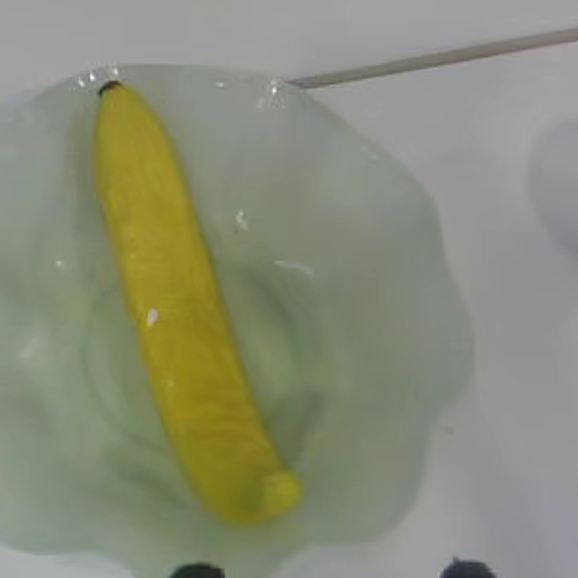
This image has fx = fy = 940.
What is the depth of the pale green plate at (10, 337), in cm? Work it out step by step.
Physical size: about 21.0 cm
Edges: (121, 562), (254, 75)
Apparent size = sqrt((254 - 121)^2 + (562 - 75)^2) = 505 px
Distance from the camera = focal length * physical size / apparent size = 940 * 21.0 / 505 = 39.1 cm
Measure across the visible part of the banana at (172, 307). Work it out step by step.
Physical size: about 3.7 cm
Edges: (135, 322), (219, 290)
Apparent size = sqrt((219 - 135)^2 + (322 - 290)^2) = 90 px
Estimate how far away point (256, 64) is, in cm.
46.9
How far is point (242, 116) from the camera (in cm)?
40.4
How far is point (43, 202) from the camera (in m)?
0.393
